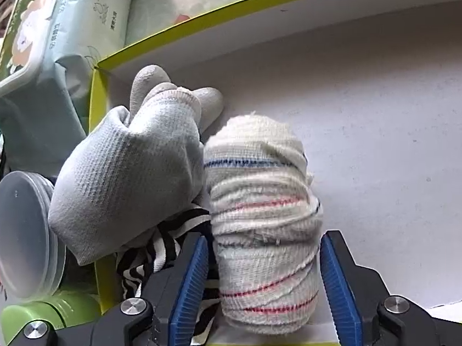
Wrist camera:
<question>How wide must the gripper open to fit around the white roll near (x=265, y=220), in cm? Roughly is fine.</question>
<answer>Just about 4 cm.</answer>
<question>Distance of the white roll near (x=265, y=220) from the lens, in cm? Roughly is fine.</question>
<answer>That's 10 cm.</answer>
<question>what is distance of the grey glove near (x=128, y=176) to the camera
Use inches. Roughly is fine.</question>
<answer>Somewhere near 5 in.</answer>
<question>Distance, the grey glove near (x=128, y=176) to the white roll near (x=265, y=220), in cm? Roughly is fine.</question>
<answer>6 cm</answer>
